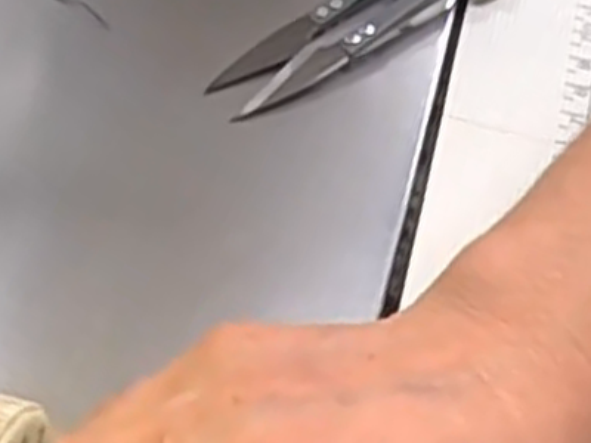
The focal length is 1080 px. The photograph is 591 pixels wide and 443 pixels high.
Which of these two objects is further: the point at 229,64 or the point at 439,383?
the point at 229,64

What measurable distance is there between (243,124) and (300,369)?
9.9cm

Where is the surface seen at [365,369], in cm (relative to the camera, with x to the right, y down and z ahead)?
(1.4, 2.8, 20.9)

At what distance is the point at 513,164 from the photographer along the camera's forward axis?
0.920 feet

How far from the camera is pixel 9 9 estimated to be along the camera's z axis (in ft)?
1.038

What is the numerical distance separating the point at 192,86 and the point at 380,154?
2.18 inches

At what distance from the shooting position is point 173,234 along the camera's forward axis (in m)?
0.279

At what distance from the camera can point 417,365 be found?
0.210m

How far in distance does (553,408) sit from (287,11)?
15.4cm

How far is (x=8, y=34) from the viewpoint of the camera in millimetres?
313

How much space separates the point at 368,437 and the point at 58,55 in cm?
16.2

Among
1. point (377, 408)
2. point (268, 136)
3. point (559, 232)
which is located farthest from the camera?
point (268, 136)

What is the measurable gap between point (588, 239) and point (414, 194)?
0.066 m

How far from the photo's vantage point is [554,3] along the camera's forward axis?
31.0cm

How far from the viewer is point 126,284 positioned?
10.74 inches

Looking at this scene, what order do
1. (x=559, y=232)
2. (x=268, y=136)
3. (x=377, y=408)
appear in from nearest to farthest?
(x=377, y=408)
(x=559, y=232)
(x=268, y=136)

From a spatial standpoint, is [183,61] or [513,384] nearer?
[513,384]

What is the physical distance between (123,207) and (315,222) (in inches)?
1.96

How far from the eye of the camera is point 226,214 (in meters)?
0.281

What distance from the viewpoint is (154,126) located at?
0.293 m

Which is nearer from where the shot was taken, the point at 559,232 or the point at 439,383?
the point at 439,383

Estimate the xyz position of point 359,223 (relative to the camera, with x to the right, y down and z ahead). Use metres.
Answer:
(0.017, 0.001, 0.278)

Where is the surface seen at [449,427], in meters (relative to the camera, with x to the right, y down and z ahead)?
(0.028, 0.038, 0.200)
